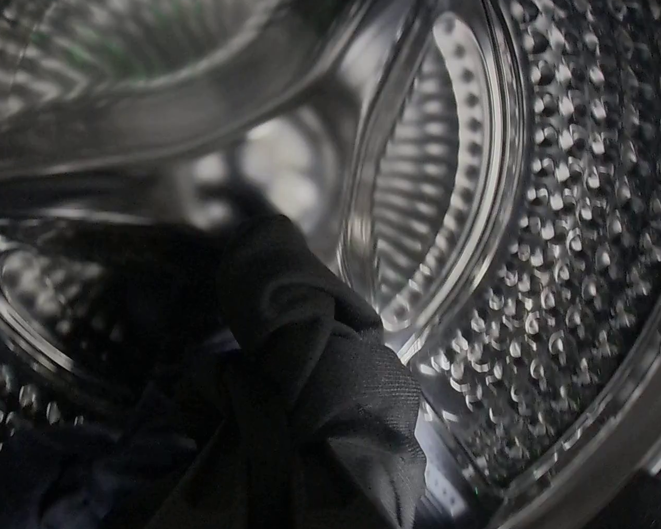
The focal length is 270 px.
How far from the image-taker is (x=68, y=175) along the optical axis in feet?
0.34

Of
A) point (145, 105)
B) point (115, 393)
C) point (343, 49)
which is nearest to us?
point (145, 105)

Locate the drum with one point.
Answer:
[596, 177]

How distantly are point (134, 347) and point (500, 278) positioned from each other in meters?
0.37

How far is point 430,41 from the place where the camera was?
0.534 ft

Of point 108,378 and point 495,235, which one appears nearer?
point 108,378

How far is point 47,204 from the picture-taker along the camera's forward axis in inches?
4.25

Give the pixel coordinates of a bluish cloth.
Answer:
(43, 510)

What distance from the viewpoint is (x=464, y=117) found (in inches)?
8.36

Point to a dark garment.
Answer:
(315,365)

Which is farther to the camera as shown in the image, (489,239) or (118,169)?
(489,239)

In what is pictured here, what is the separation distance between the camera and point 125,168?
116mm

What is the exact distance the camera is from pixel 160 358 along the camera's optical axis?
0.662 ft

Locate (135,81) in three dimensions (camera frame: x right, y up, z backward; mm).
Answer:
(-96, 98, -100)

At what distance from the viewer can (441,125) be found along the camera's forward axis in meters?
0.21

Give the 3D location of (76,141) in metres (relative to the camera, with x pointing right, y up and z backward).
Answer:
(-0.138, 0.072, -0.099)

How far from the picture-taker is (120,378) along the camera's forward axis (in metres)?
0.20

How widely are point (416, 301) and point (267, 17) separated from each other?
276 millimetres

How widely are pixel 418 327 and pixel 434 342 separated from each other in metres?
0.03

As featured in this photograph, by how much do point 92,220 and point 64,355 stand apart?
0.15 metres
